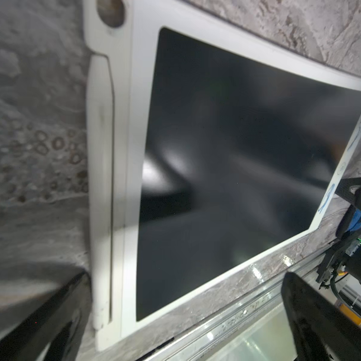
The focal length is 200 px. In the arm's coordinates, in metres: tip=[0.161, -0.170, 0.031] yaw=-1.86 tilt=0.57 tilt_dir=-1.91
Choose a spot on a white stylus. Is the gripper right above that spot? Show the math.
White stylus: pixel (101, 187)
Where the gripper would land: (164, 250)
Offset right in the picture ≈ -0.025 m
Offset up in the picture ≈ 0.048 m
Picture right, in the arm's axes = (cos(yaw), sin(yaw)) = (cos(-1.86), sin(-1.86)) = (-0.285, -0.958)
Picture up, in the arm's axes = (-sin(yaw), cos(yaw)) = (0.958, -0.285)
Move = offset right · picture right + offset up · picture up = -0.025 · (-0.285, -0.958) + 0.048 · (0.958, -0.285) = (0.053, 0.010) m
New position = tip + move = (0.161, -0.170) + (0.053, 0.010) = (0.214, -0.160) m
Length of the move = √(0.053² + 0.010²) = 0.054 m
Lined up (within 0.02 m)? 0.054 ≥ 0.02, so no
